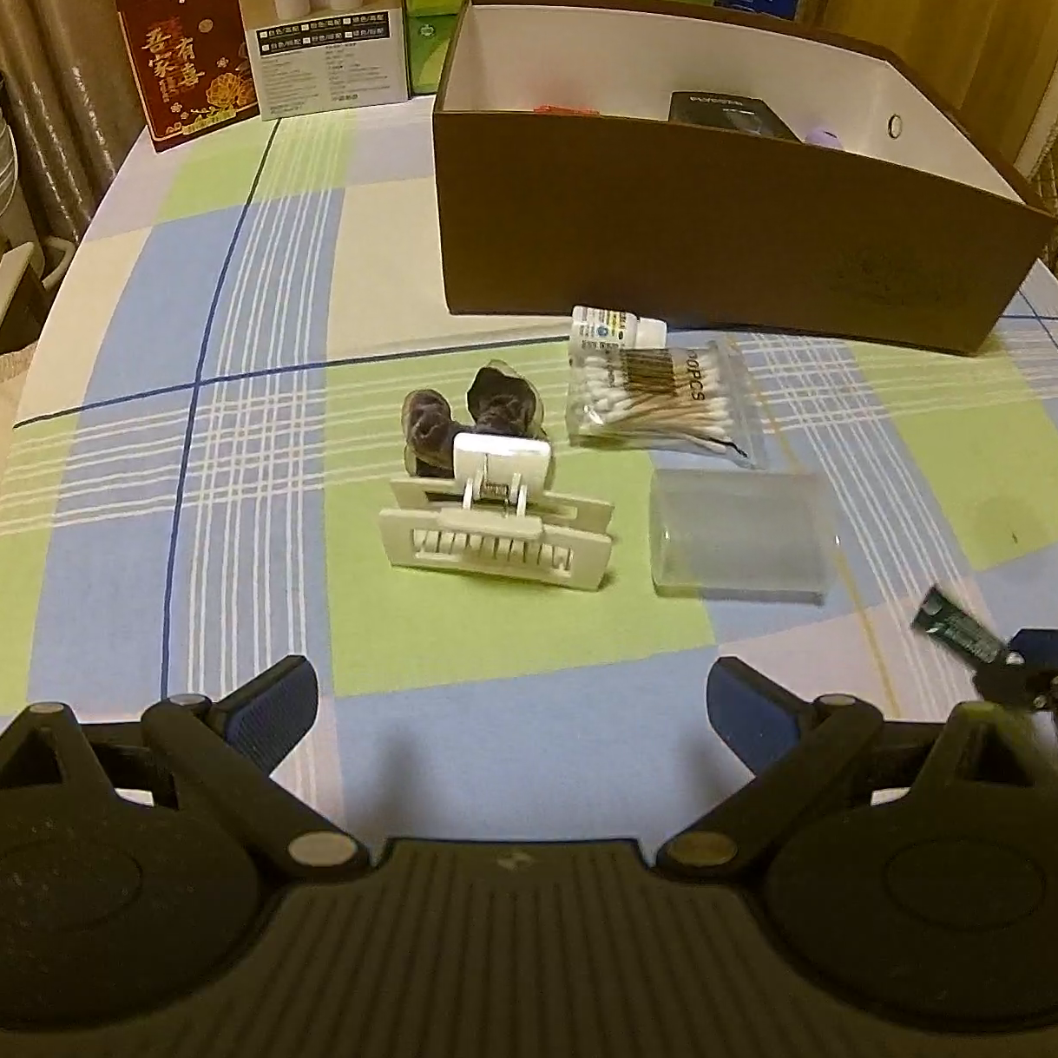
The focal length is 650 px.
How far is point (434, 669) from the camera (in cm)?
24.0
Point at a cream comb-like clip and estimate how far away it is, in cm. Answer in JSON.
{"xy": [494, 521], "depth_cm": 22.3}
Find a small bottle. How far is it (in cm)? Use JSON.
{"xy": [595, 325], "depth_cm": 30.8}
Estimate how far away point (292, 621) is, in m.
0.248
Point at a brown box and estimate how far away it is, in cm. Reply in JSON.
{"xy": [909, 234], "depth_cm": 26.9}
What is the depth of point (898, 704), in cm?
23.0
